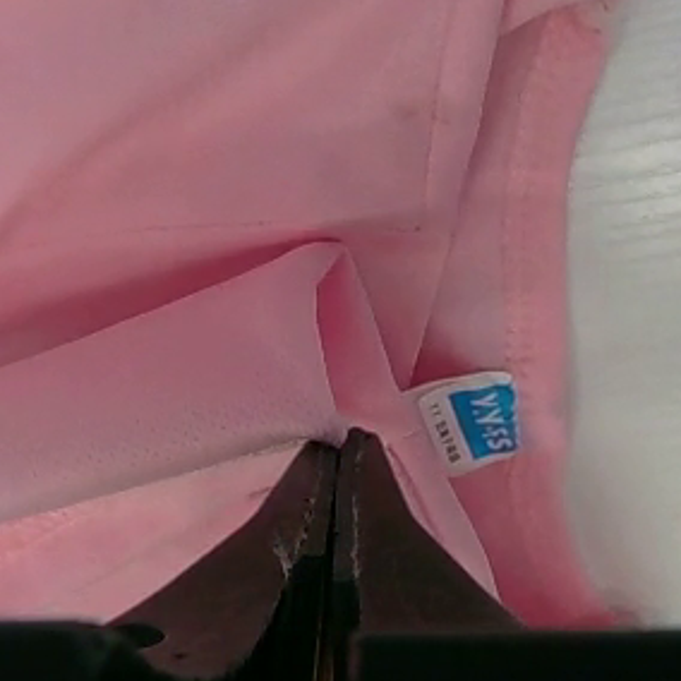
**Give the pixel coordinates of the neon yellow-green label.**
No neon yellow-green label in view.

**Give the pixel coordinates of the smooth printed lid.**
Not in view.

